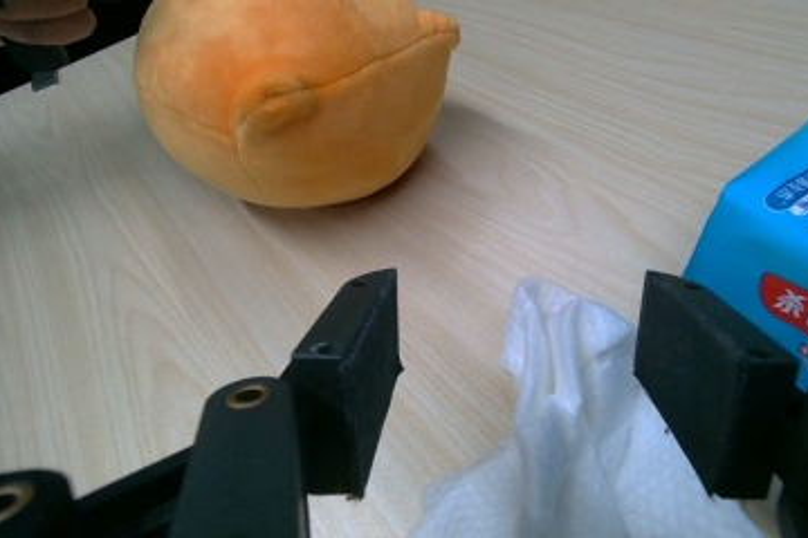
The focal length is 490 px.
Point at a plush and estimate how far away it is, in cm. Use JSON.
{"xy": [290, 86], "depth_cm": 17.1}
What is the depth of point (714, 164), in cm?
21.9
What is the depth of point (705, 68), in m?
0.269
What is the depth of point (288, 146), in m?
0.183
